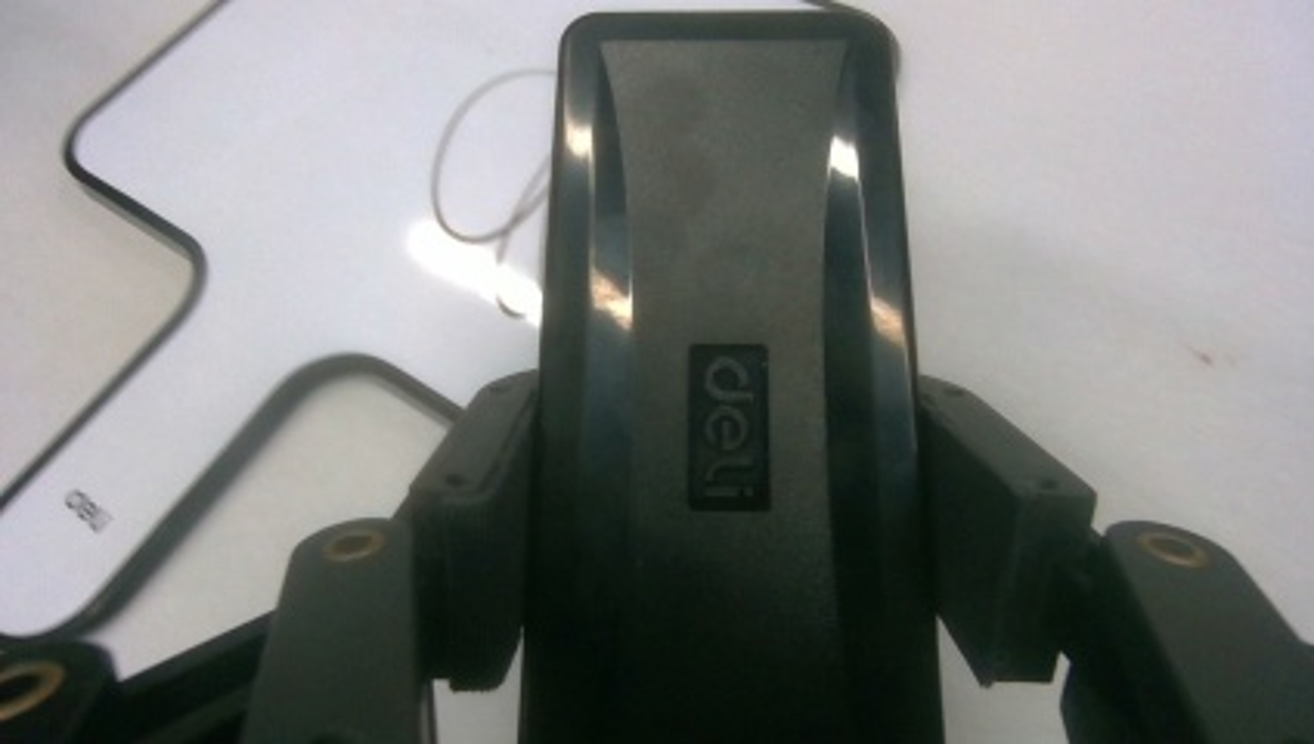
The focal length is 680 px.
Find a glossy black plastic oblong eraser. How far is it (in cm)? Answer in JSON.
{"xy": [732, 624], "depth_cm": 7.4}
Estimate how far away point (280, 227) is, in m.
0.183
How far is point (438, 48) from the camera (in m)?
0.207
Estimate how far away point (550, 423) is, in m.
0.080
